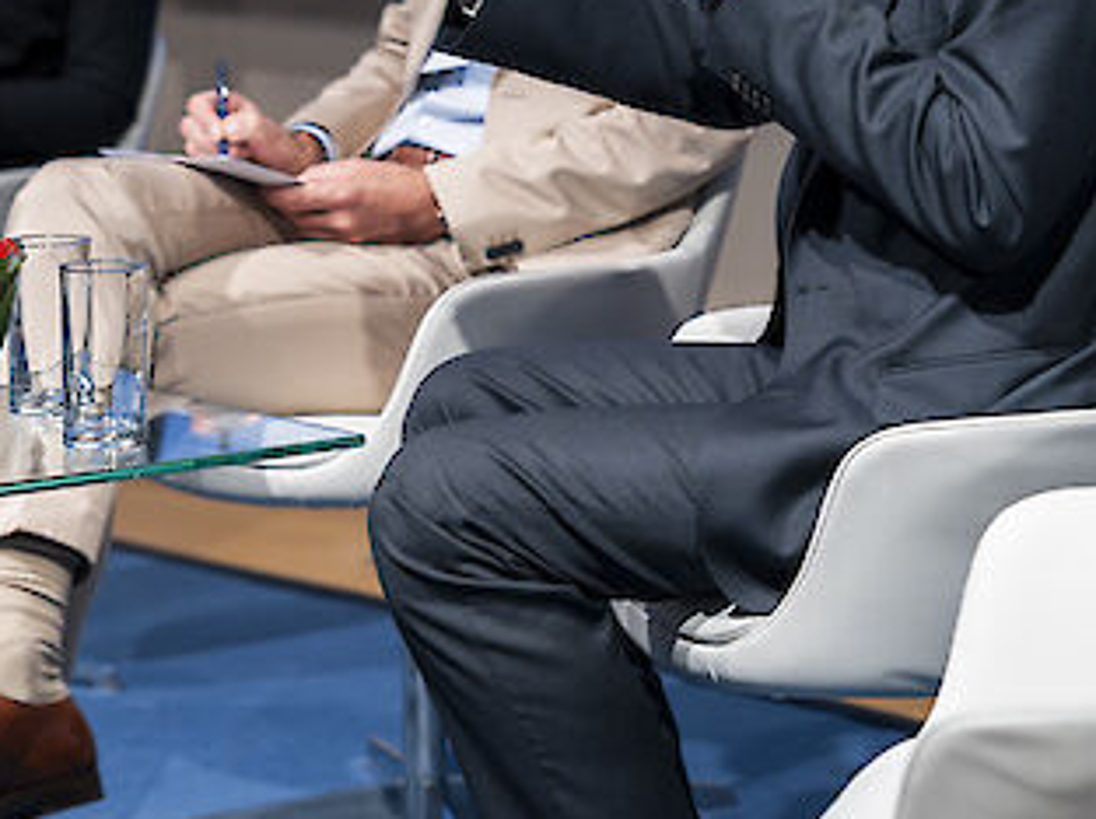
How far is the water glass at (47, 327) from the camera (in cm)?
276.0
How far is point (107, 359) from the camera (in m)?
2.752
